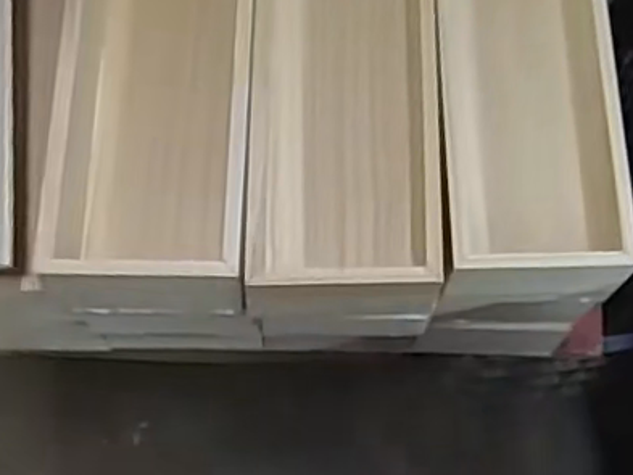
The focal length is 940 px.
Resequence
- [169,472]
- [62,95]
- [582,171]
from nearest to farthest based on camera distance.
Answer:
[62,95] < [582,171] < [169,472]

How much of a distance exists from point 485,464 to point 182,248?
2.104 ft

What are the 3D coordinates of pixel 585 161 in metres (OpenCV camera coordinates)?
(0.166, -0.047, 0.568)

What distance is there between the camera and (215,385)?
41.77 inches

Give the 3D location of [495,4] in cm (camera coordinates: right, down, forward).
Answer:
(11.6, -15.1, 60.8)

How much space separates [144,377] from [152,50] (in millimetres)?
548

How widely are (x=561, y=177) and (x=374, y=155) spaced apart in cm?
11.5

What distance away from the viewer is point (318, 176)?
0.563 m

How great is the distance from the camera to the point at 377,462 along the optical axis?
1053 mm

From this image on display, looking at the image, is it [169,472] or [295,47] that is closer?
[295,47]

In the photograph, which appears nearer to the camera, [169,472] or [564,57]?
[564,57]

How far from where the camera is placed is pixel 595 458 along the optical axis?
3.452 feet

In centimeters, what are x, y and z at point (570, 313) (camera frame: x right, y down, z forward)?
(15.6, 4.6, 56.2)

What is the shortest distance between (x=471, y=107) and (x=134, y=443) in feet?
2.079

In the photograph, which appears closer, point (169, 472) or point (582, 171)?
point (582, 171)

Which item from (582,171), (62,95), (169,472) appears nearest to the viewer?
(62,95)

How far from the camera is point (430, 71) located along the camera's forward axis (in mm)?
524

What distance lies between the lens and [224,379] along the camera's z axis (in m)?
1.060

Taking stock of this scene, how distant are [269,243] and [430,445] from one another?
0.591 meters

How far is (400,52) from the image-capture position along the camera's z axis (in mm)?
594

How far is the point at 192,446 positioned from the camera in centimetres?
105.4

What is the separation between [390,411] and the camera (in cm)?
106.2

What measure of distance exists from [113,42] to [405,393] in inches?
23.77
